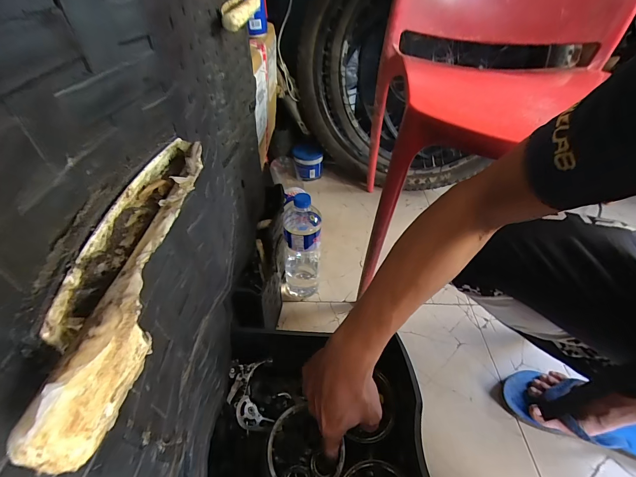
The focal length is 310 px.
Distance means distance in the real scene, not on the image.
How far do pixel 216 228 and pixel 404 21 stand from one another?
2.106ft

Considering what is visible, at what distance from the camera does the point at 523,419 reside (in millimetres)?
544

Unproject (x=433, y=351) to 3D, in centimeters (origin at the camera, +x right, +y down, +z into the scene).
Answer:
(23.7, 23.4, 63.0)

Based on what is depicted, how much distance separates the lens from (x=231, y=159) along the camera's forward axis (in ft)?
1.277

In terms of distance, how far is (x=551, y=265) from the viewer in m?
0.414

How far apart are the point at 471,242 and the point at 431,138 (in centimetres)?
15.0

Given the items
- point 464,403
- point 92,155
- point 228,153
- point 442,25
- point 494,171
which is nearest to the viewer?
point 92,155

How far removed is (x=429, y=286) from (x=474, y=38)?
0.613 meters

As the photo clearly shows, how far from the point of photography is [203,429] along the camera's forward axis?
1.092 ft

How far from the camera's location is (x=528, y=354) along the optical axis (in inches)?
24.56

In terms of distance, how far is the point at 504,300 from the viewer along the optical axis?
455mm

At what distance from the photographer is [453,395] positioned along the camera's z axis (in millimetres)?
575

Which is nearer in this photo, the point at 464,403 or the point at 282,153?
the point at 464,403

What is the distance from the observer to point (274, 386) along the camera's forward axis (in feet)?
1.756

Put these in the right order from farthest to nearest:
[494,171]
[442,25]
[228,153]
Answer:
1. [442,25]
2. [228,153]
3. [494,171]

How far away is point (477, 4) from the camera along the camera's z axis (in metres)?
0.614

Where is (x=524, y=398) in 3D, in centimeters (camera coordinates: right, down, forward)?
(37.4, 29.0, 55.2)

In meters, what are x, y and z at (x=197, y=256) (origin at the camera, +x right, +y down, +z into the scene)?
(-0.073, 0.011, 0.183)

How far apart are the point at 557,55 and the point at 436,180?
1.298 ft

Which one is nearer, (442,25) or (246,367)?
(246,367)

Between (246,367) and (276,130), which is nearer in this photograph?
(246,367)

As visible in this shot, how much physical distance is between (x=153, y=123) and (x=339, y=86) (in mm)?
918

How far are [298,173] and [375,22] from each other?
50.7cm
